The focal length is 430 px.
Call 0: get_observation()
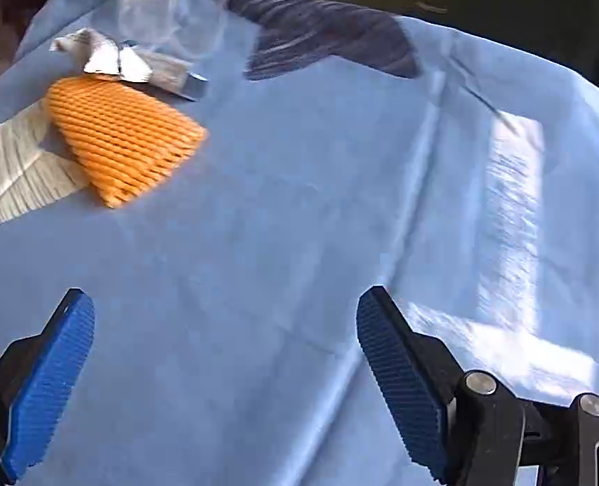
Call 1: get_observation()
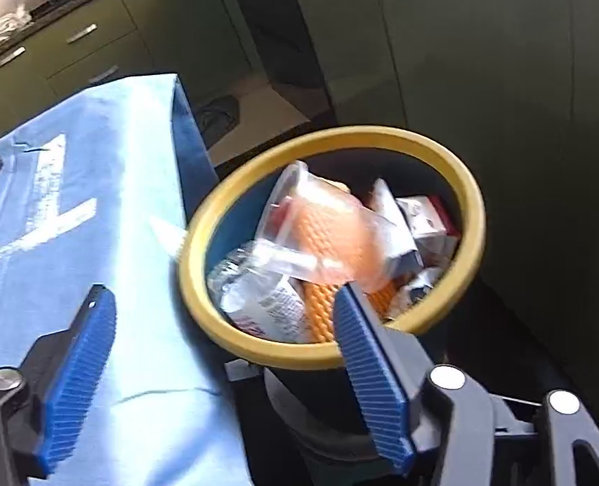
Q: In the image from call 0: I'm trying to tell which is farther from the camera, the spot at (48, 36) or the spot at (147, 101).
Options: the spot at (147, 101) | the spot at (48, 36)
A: the spot at (48, 36)
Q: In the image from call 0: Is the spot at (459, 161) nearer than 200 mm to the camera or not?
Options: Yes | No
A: No
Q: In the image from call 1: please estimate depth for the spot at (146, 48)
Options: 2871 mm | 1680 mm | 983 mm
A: 1680 mm
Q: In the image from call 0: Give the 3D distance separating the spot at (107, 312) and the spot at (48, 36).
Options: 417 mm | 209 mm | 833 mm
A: 417 mm
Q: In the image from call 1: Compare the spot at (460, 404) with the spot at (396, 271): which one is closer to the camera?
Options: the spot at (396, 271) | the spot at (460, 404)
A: the spot at (460, 404)
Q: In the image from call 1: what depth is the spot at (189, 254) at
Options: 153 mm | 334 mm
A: 334 mm
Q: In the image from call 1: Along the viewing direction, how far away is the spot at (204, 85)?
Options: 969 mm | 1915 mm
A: 1915 mm
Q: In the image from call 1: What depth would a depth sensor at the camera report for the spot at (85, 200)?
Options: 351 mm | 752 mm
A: 351 mm
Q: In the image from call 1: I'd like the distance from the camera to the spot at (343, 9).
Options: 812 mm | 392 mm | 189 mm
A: 812 mm
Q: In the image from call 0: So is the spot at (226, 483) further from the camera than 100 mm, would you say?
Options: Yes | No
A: Yes
